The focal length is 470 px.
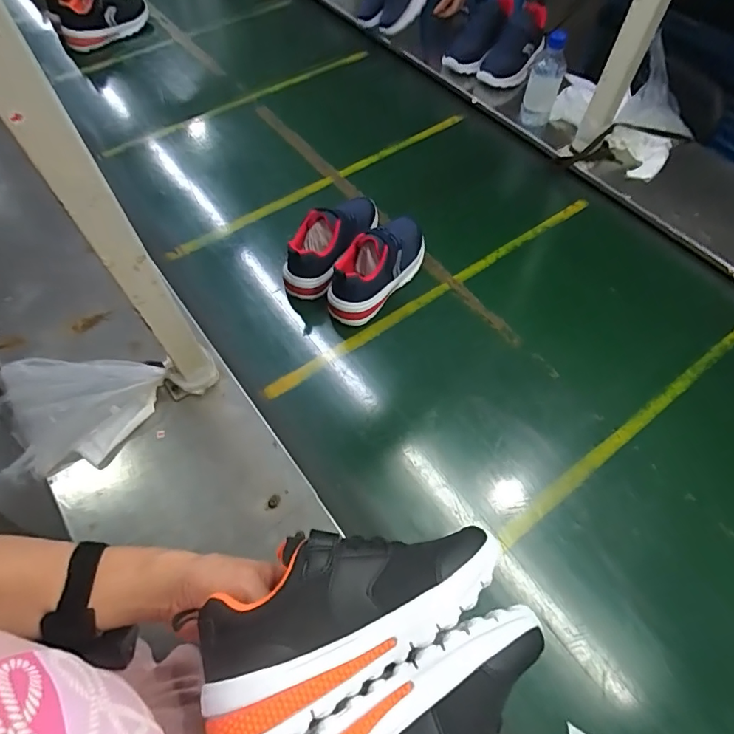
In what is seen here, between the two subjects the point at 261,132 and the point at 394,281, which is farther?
the point at 261,132

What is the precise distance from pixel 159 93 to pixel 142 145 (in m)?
0.212

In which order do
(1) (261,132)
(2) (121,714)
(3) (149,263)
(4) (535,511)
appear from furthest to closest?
(1) (261,132) > (4) (535,511) > (3) (149,263) > (2) (121,714)

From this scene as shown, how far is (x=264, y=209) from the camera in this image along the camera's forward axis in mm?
923

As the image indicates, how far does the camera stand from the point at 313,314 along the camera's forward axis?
0.812 m

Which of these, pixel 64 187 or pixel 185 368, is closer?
pixel 64 187

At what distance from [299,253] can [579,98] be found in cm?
78.5

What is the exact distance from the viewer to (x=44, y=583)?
0.345 m

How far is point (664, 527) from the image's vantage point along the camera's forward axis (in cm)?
60.2

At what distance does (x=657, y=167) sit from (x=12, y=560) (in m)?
1.163

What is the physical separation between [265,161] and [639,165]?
0.800 metres

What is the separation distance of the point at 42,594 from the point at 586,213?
1.032 metres

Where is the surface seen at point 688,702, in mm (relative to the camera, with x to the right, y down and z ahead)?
(352, 367, 509)

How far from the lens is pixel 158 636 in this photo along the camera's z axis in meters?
0.450

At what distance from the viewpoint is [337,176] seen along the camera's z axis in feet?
3.158

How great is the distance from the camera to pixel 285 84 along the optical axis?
3.572 ft

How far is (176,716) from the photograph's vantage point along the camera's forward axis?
0.352 m

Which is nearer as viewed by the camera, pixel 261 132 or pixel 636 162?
pixel 636 162

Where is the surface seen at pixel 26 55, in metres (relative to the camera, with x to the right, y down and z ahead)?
(-0.217, -0.198, 0.296)

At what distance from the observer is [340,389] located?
2.289 feet

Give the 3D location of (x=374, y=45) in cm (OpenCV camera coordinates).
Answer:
(1.9, -80.4, 116.4)

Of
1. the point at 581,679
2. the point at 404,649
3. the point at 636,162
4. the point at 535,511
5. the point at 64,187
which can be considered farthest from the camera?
the point at 636,162

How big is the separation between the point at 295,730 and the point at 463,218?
96.1 cm
